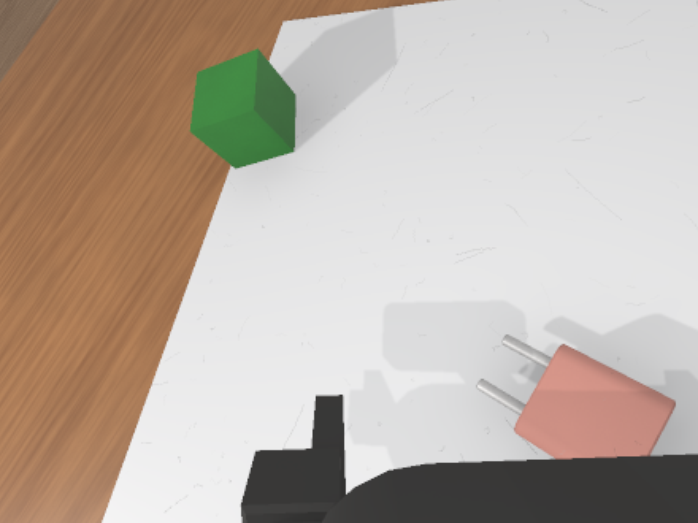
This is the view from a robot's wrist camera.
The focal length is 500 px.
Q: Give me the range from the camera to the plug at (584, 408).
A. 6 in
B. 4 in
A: A
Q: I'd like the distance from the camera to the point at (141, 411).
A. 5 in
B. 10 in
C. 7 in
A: B
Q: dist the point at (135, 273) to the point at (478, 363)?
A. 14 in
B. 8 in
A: B
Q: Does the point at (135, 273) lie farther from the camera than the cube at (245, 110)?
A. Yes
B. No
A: A
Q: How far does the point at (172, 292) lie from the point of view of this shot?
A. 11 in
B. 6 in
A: A
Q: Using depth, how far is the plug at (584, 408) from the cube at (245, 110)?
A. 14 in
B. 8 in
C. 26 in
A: B
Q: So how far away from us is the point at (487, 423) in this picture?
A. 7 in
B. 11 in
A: A
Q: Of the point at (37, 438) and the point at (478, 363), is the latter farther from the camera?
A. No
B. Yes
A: A
